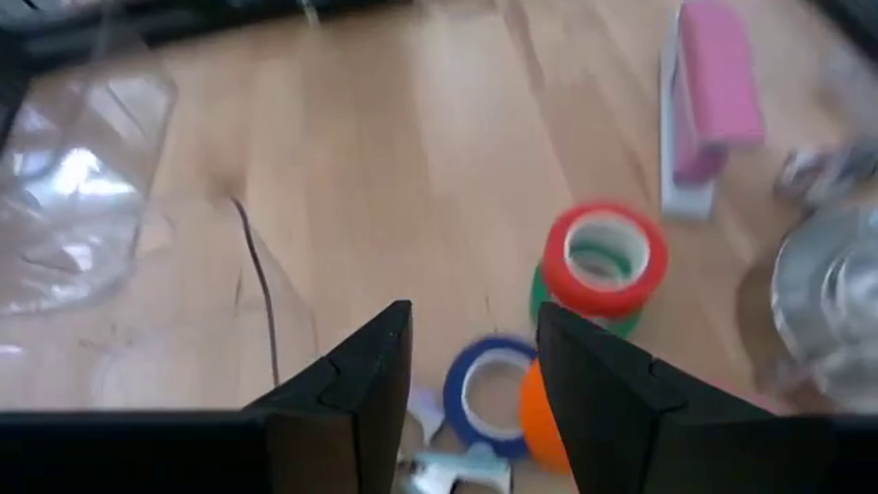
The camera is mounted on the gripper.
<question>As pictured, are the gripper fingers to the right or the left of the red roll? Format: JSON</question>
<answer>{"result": "left"}</answer>
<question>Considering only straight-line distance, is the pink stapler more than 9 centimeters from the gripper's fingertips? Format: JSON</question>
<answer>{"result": true}</answer>
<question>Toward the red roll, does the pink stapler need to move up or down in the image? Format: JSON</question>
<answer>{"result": "down"}</answer>
